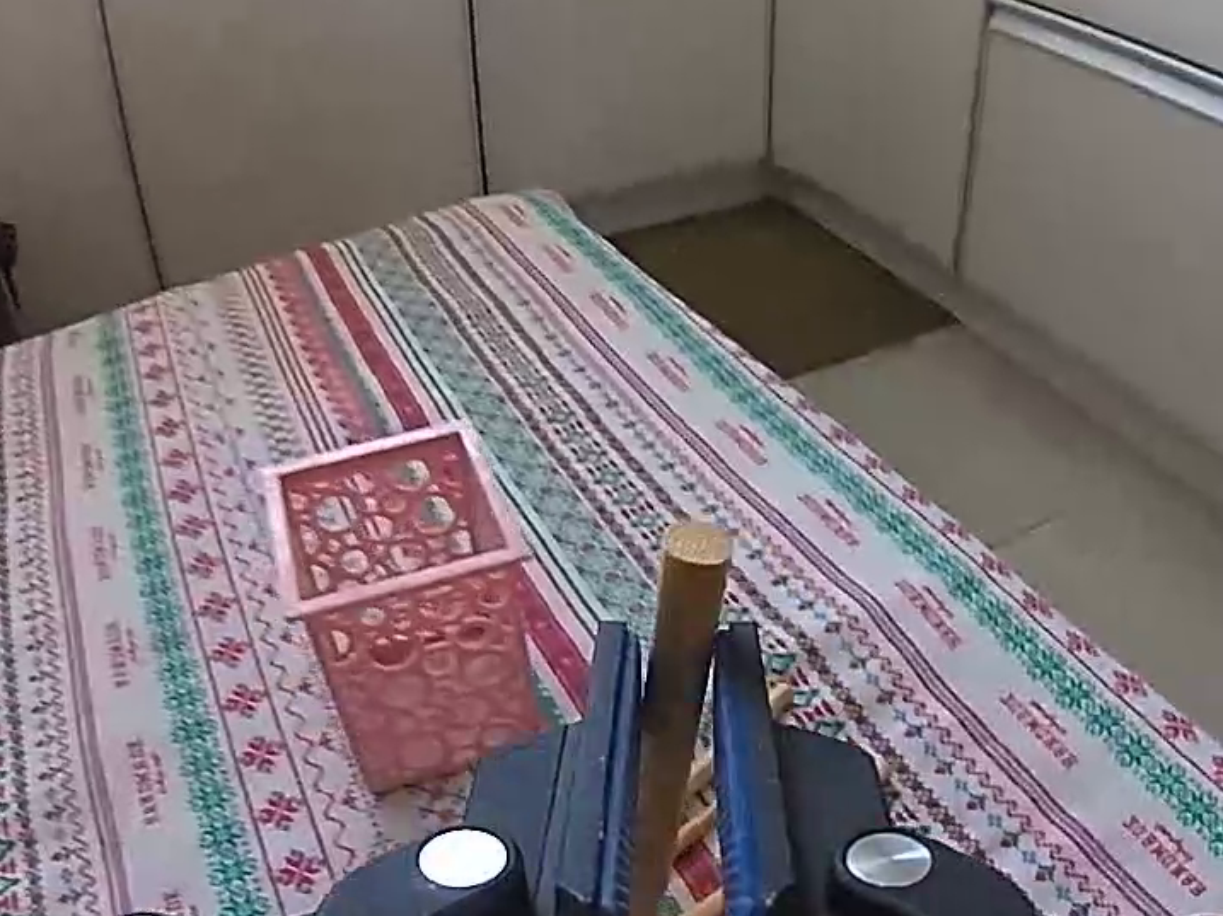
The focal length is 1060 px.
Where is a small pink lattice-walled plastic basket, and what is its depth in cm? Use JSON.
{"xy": [423, 696], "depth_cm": 33.6}
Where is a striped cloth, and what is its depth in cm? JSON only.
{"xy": [16, 696], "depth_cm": 37.1}
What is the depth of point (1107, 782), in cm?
34.7
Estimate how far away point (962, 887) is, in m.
0.072
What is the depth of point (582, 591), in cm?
44.2
